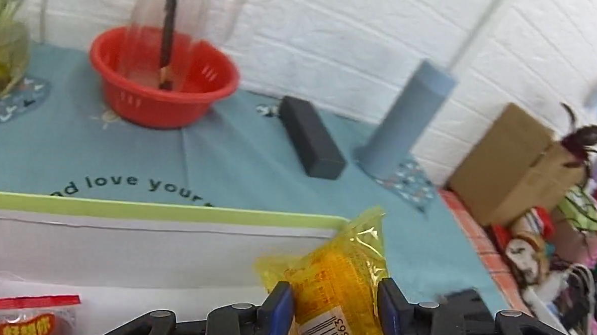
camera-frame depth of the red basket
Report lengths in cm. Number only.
45.4
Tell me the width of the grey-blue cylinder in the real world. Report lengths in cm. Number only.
5.4
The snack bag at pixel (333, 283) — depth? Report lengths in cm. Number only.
15.1
